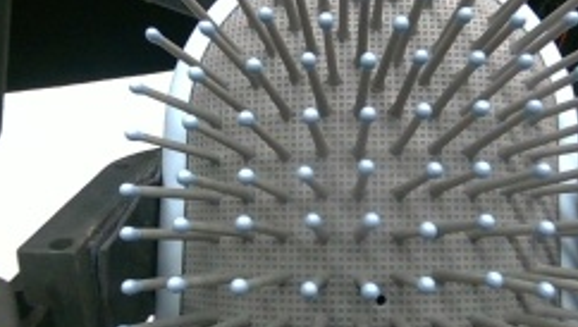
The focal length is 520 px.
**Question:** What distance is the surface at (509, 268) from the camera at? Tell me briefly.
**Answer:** Close to 7.9 centimeters.

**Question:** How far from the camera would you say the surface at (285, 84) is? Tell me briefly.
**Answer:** About 8.6 centimeters from the camera.

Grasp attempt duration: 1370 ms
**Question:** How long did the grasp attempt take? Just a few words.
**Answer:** 1370 ms

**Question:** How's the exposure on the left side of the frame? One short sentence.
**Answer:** The white area on the left looks blown out, next to very dark parts.

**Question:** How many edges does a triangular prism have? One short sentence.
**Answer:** A triangular prism has nine edges.

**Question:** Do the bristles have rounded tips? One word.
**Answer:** Yes

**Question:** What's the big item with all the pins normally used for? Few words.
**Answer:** Brushing or detangling hair

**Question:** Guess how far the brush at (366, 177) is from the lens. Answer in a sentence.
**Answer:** I'd say 7.6 centimeters.

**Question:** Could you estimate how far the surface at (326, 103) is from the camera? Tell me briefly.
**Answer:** Somewhere near 8.1 centimeters.

